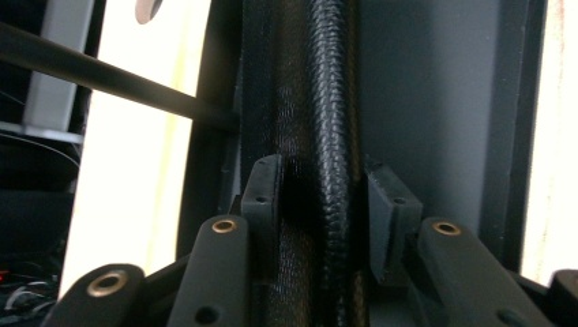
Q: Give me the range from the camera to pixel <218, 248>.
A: Its depth is about 6.3 cm.
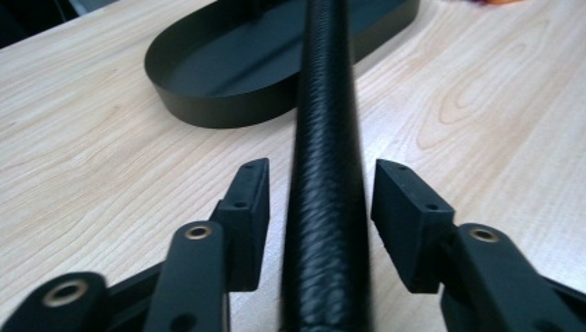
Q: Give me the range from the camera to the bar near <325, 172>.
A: Its depth is about 9.1 cm.
